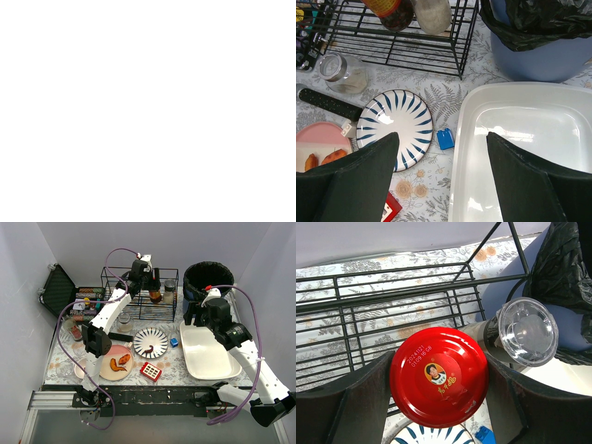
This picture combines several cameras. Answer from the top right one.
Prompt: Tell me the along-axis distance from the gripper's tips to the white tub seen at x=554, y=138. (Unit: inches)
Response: 4.9

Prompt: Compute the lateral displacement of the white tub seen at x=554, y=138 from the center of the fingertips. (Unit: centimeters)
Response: right by 23.7

